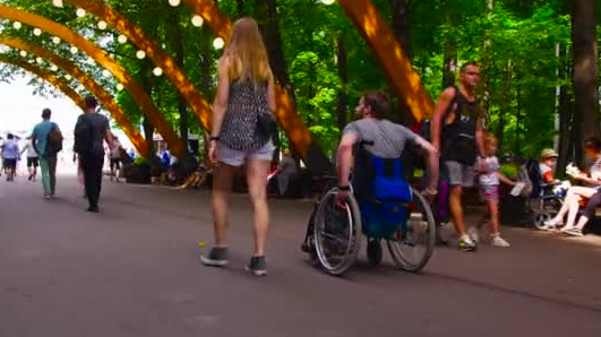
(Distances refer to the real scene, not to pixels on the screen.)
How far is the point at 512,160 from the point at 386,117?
13796mm

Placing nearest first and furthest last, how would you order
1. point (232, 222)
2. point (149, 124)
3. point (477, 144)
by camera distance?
point (477, 144), point (232, 222), point (149, 124)

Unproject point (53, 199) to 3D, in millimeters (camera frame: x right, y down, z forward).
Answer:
(-4984, 629, 15881)

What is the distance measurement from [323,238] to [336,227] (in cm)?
29

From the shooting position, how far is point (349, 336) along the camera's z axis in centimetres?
444

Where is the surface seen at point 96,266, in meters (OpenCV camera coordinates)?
(-1.73, 0.83, 6.69)

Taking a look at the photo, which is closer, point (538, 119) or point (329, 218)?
point (329, 218)

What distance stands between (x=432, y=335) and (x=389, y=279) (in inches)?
75.4

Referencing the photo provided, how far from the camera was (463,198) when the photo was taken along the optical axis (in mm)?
14726

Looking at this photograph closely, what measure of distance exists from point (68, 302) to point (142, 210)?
8.39 meters

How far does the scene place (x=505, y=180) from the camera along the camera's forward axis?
1207 cm

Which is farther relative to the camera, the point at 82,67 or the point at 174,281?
the point at 82,67

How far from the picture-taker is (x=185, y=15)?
2463 centimetres

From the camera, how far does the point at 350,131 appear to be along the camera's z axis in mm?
6688

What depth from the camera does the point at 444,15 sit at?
20.6 metres

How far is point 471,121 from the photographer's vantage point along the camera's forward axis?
8493 millimetres

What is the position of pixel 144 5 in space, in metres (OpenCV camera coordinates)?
(-4.94, -5.17, 24.90)

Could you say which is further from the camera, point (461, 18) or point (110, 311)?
point (461, 18)

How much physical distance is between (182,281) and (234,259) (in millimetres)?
1336

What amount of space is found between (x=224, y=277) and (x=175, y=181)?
2228 cm

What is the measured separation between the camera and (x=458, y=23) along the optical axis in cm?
2084

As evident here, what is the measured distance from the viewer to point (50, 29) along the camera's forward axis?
32.2 metres

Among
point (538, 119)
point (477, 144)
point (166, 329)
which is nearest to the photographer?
point (166, 329)
